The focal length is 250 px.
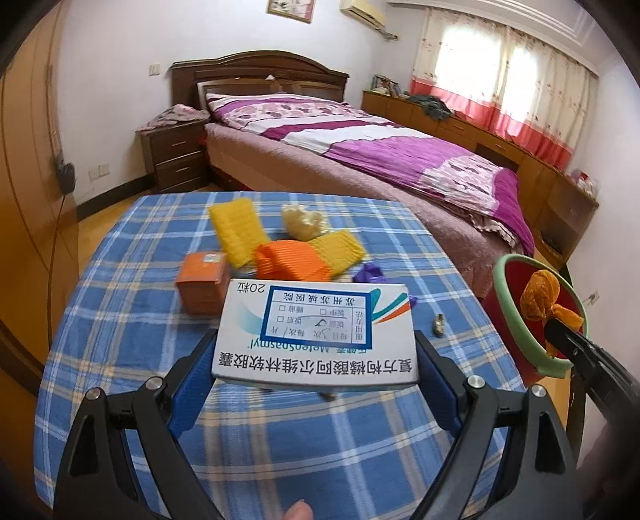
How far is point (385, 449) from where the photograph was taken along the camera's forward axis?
0.16m

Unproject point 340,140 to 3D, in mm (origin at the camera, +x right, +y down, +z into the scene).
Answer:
(112, -601, 1082)

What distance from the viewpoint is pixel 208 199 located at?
409mm

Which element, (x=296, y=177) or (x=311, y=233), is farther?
(x=296, y=177)

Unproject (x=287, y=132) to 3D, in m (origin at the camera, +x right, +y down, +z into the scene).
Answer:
(-0.158, -0.704, 1.171)

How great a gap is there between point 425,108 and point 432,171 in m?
2.45

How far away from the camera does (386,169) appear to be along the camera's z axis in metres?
0.86

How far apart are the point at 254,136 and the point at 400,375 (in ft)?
4.62

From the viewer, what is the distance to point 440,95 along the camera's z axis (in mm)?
2455

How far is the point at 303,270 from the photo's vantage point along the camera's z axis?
23.6cm

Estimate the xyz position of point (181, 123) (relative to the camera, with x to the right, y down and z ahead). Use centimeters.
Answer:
(-90.3, -94.0, 126.1)

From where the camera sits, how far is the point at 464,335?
25.5cm

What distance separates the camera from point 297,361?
0.09m

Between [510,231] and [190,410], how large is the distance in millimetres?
864

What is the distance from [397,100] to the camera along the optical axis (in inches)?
103.60

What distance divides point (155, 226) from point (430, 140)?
6.667 ft

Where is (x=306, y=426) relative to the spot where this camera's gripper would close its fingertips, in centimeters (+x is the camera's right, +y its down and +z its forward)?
(-0.9, 9.6, 3.8)

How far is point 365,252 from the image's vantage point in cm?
32.9

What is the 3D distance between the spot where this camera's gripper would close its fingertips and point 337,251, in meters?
0.20

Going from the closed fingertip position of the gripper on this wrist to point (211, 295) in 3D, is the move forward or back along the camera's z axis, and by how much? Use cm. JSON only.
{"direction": "forward", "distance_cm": 8.2}

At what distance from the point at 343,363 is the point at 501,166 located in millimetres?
3218

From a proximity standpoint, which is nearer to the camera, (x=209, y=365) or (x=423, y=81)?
(x=209, y=365)

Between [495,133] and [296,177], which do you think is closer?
[296,177]

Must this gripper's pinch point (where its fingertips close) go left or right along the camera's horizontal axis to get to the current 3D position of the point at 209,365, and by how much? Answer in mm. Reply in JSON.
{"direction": "left", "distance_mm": 45}

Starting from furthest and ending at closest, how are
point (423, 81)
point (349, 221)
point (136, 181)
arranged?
1. point (423, 81)
2. point (136, 181)
3. point (349, 221)

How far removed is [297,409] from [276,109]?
1952mm

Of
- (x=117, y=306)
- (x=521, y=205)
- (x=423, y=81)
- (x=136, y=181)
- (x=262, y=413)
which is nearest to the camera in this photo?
(x=262, y=413)
